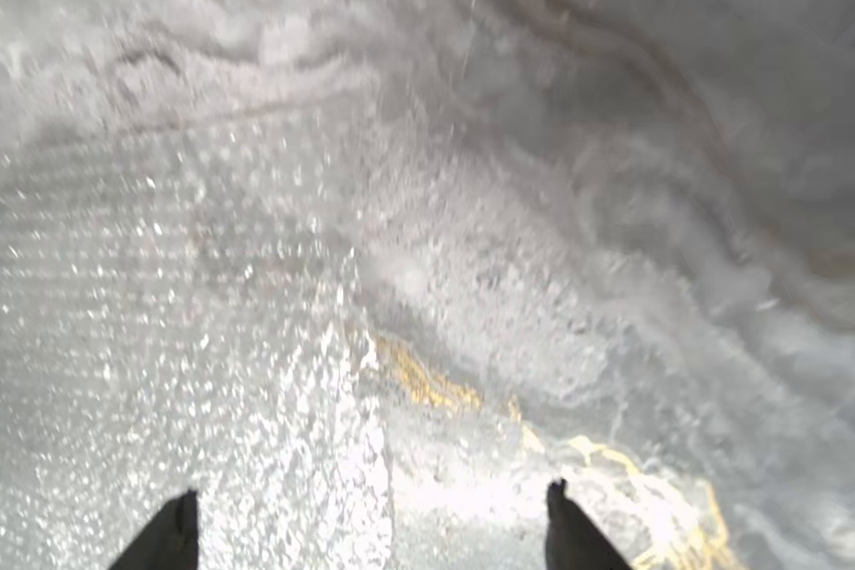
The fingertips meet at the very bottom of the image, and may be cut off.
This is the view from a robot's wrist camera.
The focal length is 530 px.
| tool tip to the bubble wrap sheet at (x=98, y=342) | 21 cm |
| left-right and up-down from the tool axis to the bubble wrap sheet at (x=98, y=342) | left: 14 cm / down: 7 cm |
